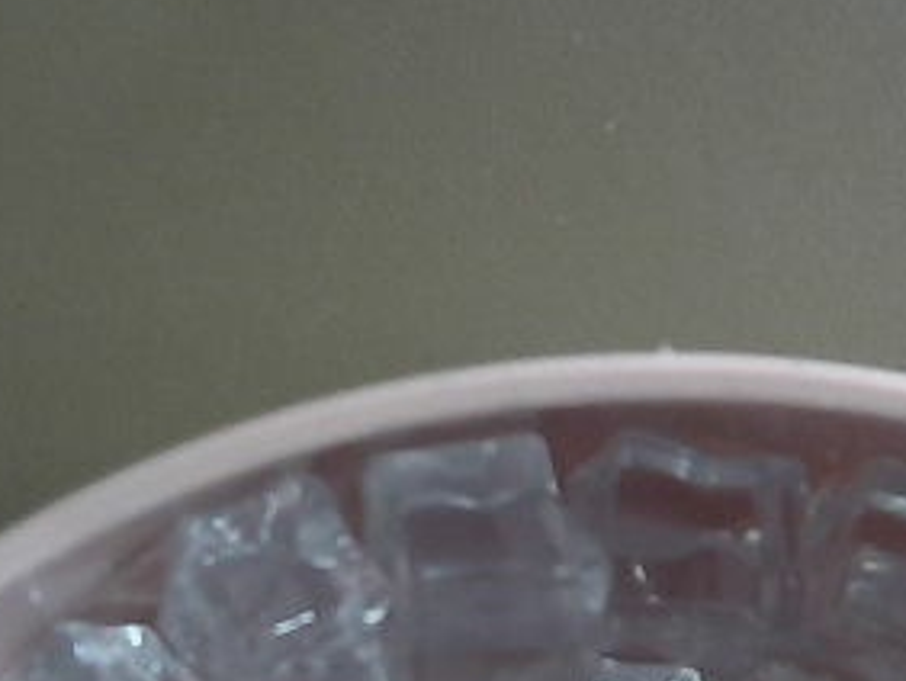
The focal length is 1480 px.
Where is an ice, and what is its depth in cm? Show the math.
Position in the image: (499, 579)
Opposite edges: (396, 587), (599, 552)
Size in the image = √((599 - 396)² + (587 - 552)²) = 206 px
Real size ≈ 2.2 cm
Distance from the camera = focal length · real size / size in the image = 1480 · 2.2 / 206 = 15.8 cm
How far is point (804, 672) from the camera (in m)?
0.168
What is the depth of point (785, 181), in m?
0.207
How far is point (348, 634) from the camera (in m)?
0.159
